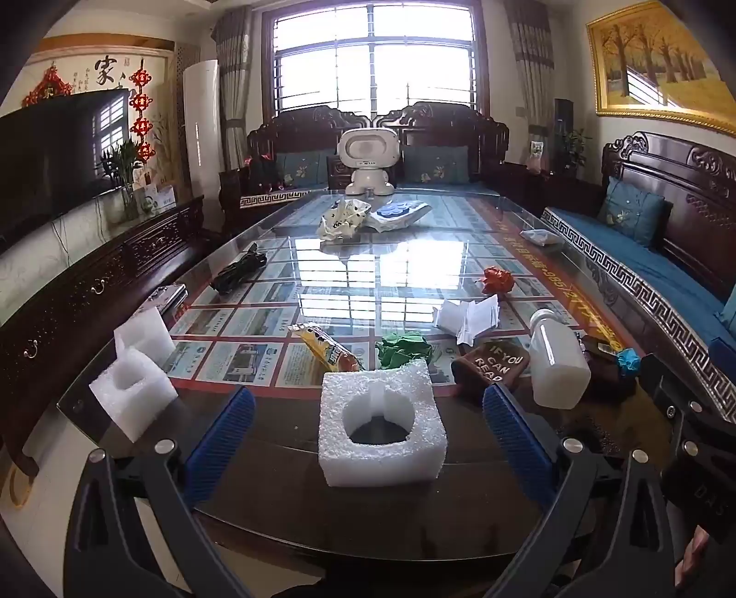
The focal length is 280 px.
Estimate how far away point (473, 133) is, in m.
1.83
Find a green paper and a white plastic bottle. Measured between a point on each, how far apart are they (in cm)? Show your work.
Green paper: at (397, 349), depth ≈ 27.1 cm
White plastic bottle: at (560, 372), depth ≈ 20.0 cm
Gap in the image plane ≈ 14.0 cm
Depth gap = 27.1 - 20.0 = 7.1 cm
Total distance = √(gap in the image plane² + depth gap²) = √(14.0² + 7.1²) = 15.7 cm
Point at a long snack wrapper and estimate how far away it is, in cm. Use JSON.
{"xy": [336, 358], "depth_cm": 27.1}
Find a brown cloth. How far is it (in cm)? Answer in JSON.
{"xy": [494, 362], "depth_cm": 27.9}
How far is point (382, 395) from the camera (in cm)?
21.0
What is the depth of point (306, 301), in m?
0.41
